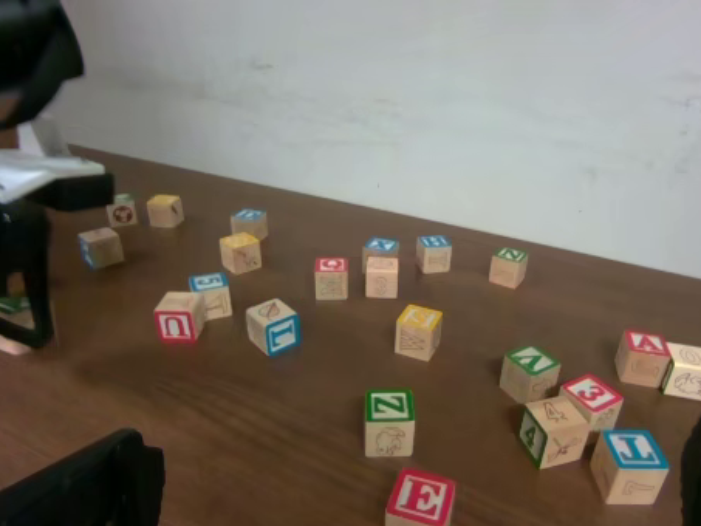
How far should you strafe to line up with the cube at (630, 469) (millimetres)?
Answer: 131 mm to the right
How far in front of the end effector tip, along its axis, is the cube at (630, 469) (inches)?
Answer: about 5.6 in
